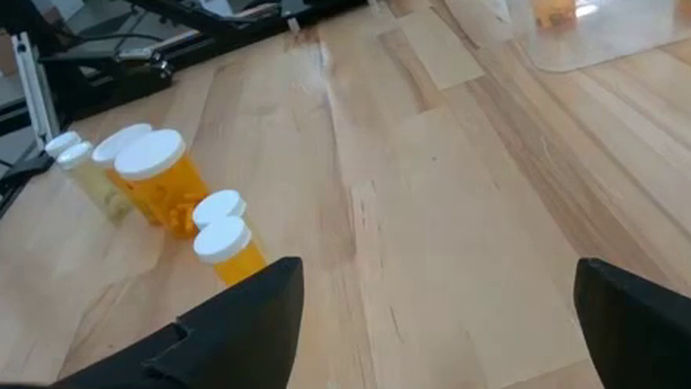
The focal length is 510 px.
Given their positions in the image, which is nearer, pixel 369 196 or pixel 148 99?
pixel 369 196

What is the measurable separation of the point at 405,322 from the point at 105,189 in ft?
0.958

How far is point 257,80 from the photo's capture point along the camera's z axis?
1.901 ft

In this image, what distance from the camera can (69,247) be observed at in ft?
1.399

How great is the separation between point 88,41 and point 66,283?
42.1cm

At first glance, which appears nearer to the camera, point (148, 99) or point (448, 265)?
point (448, 265)

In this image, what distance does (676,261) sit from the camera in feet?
0.711

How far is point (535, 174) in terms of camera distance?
11.62 inches

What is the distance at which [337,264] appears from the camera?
29.8 centimetres

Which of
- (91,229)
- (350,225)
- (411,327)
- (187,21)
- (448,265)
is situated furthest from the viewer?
(187,21)

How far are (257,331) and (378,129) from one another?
331 mm

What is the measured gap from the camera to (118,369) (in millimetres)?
64

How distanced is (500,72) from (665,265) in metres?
0.230

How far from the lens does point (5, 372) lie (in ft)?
1.084

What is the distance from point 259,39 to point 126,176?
408 millimetres

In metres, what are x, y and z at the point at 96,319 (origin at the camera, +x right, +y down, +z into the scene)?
(-0.155, 0.078, 0.339)

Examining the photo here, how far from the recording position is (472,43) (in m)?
0.467

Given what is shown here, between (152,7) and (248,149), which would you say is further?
(152,7)

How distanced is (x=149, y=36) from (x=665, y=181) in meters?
0.651

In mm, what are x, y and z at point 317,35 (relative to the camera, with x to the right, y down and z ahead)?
(-33, -196, 634)

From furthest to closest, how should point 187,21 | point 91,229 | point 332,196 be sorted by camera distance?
point 187,21 > point 91,229 > point 332,196

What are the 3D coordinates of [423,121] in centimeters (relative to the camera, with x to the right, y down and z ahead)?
(6.1, -5.6, 38.9)

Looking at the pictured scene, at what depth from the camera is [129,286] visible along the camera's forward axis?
0.355m
